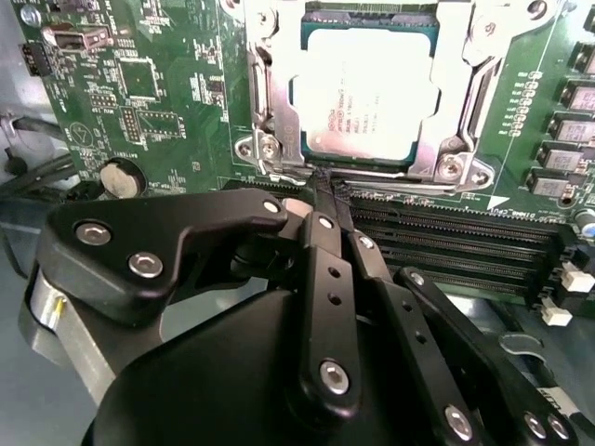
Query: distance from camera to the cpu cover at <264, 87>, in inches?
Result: approximately 5.3 in
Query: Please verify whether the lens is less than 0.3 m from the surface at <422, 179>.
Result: yes
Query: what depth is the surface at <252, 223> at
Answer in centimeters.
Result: approximately 10.2 cm
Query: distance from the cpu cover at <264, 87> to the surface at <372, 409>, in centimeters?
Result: approximately 10.9 cm
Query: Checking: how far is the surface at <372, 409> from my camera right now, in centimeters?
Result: approximately 6.8 cm
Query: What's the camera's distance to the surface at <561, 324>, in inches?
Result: approximately 5.8 in
